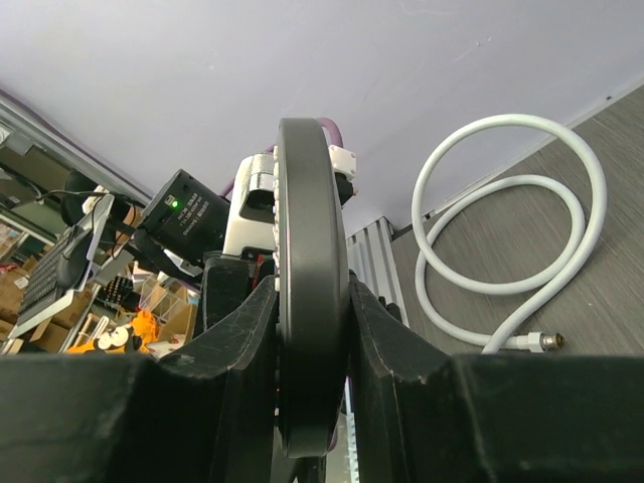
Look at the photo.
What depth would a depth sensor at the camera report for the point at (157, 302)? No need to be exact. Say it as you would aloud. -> Two hundred thirty-nine centimetres
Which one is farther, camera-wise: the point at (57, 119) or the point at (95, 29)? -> The point at (57, 119)
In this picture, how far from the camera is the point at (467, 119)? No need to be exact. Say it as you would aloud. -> Sixty-four centimetres
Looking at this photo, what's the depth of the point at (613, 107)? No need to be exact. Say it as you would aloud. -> Fifty-five centimetres
